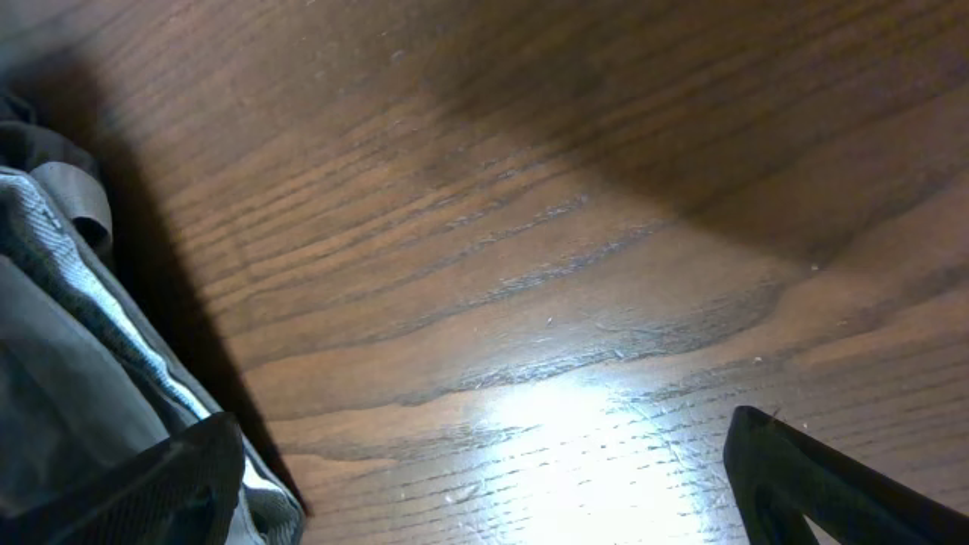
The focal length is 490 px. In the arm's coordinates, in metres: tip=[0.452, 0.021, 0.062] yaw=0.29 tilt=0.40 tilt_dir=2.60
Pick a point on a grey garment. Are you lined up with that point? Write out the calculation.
Grey garment: pixel (49, 255)
Going straight down, the gripper lands at: (541, 346)
Gap right in the image ≈ -0.174 m
Gap up in the image ≈ 0.029 m
Image right, in the arm's axes = (cos(yaw), sin(yaw)) = (cos(0.29), sin(0.29)) = (0.958, 0.286)
Image up, in the arm's axes = (-sin(yaw), cos(yaw)) = (-0.286, 0.958)
Move = gap right · image right + gap up · image up = -0.174 · (0.958, 0.286) + 0.029 · (-0.286, 0.958) = (-0.175, -0.022) m
Goal = tip + move = (0.452, 0.021) + (-0.175, -0.022) = (0.277, -0.001) m
Distance to move = √((-0.175)² + (-0.022)²) = 0.176 m
Lined up (within 0.02 m)? 0.176 ≥ 0.02, so no
